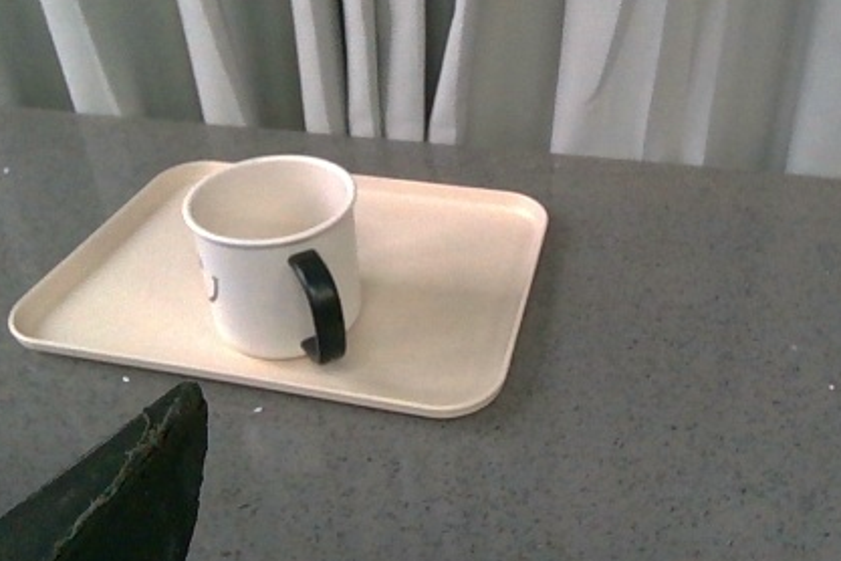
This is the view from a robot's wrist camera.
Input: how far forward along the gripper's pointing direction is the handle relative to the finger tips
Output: 10.3 inches
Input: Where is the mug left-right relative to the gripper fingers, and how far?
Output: left 5.3 inches
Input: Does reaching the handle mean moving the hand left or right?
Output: left
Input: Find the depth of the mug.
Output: 19.4 inches
